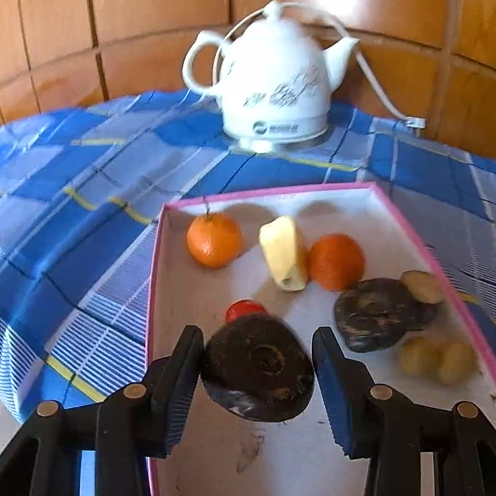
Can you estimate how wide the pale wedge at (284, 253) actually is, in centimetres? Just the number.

2.9

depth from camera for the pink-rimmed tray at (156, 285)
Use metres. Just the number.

0.185

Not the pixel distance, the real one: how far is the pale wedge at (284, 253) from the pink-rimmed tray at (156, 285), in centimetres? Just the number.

8.5

